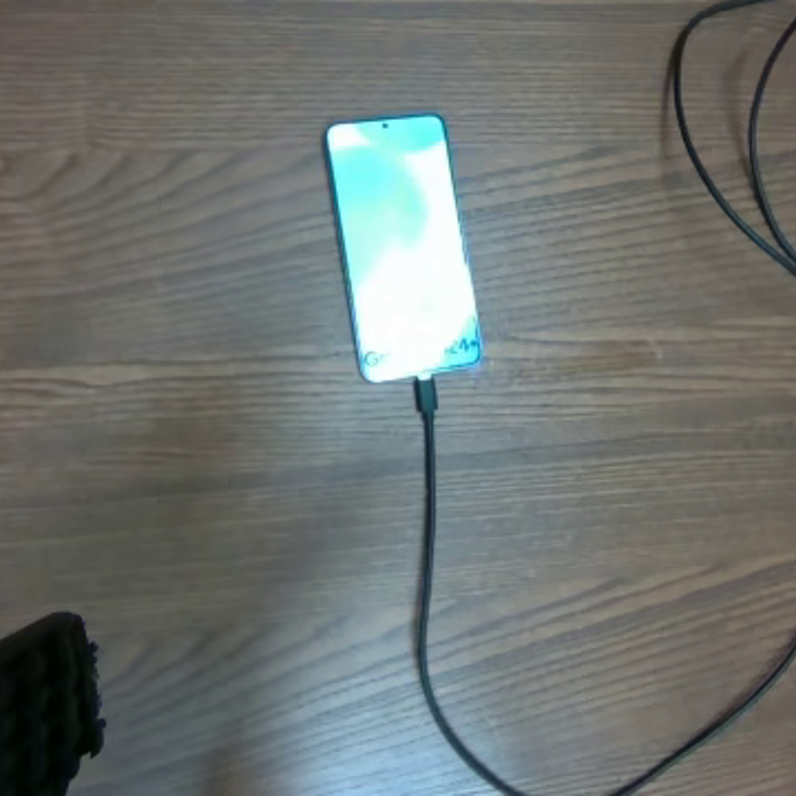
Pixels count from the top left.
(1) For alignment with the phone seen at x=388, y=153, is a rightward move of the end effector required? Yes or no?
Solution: No
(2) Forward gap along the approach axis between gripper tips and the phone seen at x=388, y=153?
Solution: 38.8 cm
